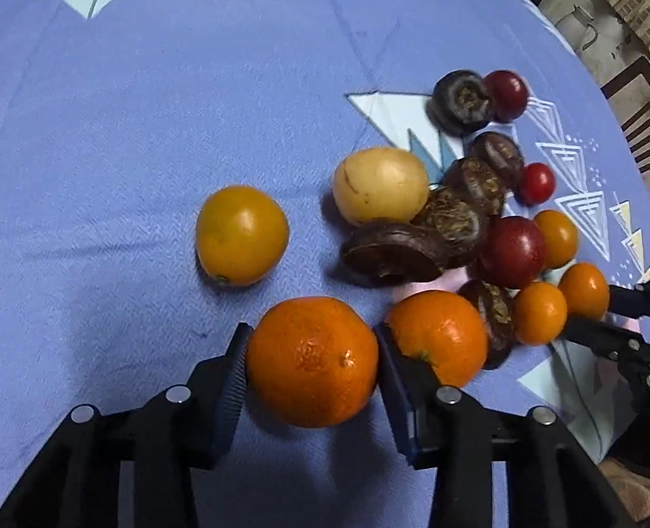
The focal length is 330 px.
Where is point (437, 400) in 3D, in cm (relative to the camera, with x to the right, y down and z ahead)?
(2.9, 3.4, 7.5)

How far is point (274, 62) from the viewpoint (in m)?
0.173

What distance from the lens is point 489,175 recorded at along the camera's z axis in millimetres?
164

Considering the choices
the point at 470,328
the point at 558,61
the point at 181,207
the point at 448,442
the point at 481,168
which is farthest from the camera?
the point at 558,61

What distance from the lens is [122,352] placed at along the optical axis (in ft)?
0.375

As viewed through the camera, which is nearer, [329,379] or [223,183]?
[329,379]

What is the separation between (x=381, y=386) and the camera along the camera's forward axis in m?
0.103

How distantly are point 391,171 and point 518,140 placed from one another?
16.7 centimetres

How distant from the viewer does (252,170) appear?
0.495 ft

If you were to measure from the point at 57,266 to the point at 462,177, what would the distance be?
206mm

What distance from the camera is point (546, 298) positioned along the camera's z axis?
14.0cm

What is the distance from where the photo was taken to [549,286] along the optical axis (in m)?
0.145

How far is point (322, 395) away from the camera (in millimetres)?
90

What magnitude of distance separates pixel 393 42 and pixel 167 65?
6.50 inches

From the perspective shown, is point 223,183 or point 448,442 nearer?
point 448,442

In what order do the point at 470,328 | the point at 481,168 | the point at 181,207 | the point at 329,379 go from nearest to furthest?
the point at 329,379, the point at 470,328, the point at 181,207, the point at 481,168

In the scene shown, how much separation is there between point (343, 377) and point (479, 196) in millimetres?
121

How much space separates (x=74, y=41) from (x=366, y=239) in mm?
242

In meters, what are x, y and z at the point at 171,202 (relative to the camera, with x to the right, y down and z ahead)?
(-0.069, -0.028, 0.136)

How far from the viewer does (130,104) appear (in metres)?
0.142

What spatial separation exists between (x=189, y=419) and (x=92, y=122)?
0.160 metres

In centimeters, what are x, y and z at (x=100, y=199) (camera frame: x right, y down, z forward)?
(-10.5, -3.0, 12.7)

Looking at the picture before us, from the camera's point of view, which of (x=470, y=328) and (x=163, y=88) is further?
(x=163, y=88)
